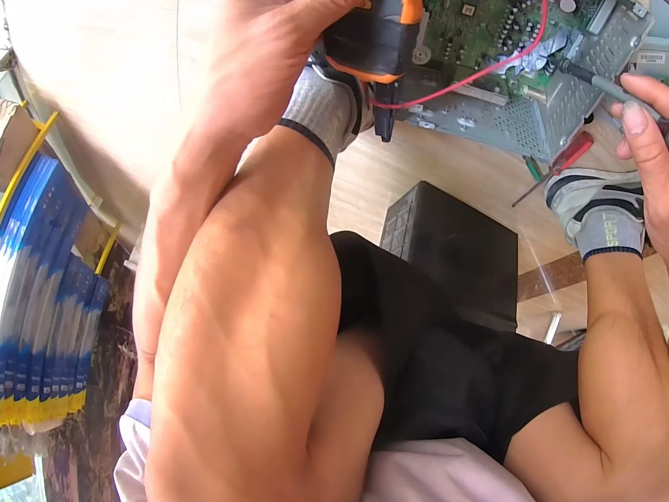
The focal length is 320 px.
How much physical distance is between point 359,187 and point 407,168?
9.8 centimetres

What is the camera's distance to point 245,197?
0.191 meters

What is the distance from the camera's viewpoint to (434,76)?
27.4 cm

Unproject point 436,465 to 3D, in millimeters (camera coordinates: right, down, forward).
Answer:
(72, 172, 198)

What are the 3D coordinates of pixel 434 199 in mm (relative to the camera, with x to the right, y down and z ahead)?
(157, -82, 476)

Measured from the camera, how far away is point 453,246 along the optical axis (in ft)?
1.528

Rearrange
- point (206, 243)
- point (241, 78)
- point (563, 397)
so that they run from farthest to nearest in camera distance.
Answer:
point (563, 397) → point (206, 243) → point (241, 78)

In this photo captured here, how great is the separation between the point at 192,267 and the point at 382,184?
0.406 meters

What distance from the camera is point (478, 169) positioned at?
1.341 feet

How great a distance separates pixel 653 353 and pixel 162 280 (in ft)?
1.357

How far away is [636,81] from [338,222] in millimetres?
600

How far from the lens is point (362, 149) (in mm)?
450

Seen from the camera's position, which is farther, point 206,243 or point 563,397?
point 563,397

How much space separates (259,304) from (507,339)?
34.8cm

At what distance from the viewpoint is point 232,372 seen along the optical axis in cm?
14.0

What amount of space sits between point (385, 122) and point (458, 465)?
288 mm

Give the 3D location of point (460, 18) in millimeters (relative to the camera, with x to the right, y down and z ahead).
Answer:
(104, -218, 217)

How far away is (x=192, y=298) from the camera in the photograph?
150 mm

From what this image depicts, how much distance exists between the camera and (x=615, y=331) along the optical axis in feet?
0.622

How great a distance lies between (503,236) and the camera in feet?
1.642

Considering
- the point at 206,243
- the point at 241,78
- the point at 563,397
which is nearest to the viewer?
the point at 241,78

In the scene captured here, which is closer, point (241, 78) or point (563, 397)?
point (241, 78)
